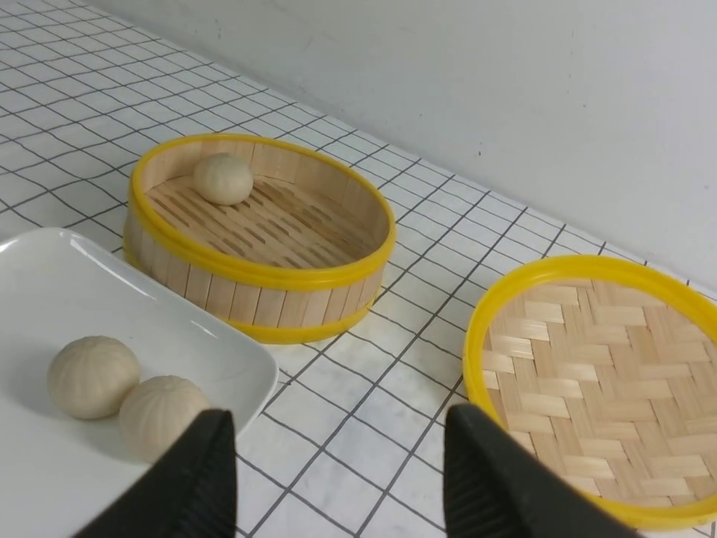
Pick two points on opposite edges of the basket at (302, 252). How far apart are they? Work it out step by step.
True span ≈ 22.1 cm
Edges: (136, 165), (376, 293)
Span in pixels = √((376 − 136)² + (293 − 165)²) = 272 px
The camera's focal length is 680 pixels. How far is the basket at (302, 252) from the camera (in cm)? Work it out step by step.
Distance from the camera = focal length × true span / span in pixels = 680 × 22.1 / 272 = 55.3 cm
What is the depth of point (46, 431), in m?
0.398
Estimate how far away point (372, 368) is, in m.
0.510
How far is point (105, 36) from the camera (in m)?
0.979
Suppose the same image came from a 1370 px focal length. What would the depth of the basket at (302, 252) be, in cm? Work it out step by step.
Distance from the camera = focal length × true span / span in pixels = 1370 × 22.1 / 272 = 111.3 cm
